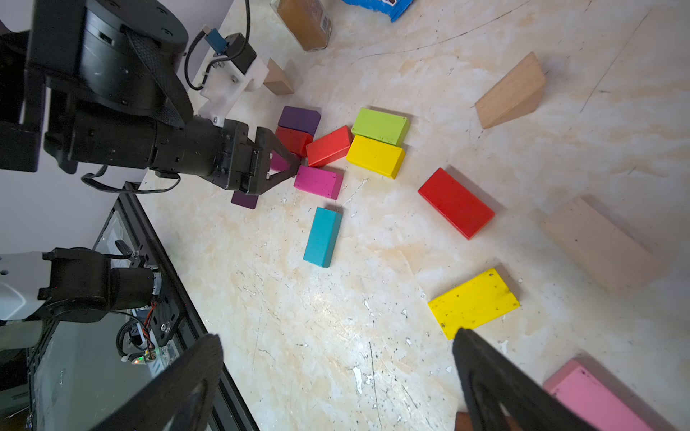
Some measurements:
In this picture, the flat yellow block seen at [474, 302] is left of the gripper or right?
Right.
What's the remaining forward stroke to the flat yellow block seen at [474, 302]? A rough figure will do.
~0.08 metres.
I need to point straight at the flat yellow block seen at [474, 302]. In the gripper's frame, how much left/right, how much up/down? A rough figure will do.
Right 0.11 metres, down 0.06 metres.
